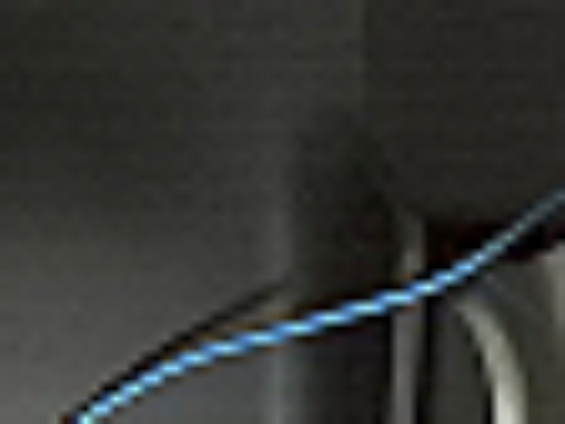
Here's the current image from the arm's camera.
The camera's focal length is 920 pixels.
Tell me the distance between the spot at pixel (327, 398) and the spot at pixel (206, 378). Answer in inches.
1.8 inches.

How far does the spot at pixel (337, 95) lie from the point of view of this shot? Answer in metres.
0.372 metres.

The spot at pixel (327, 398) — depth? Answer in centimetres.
34.3 centimetres.

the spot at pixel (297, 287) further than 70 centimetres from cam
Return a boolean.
False

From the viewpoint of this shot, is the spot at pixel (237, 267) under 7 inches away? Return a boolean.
False

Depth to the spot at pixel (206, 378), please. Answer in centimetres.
34.1 centimetres.

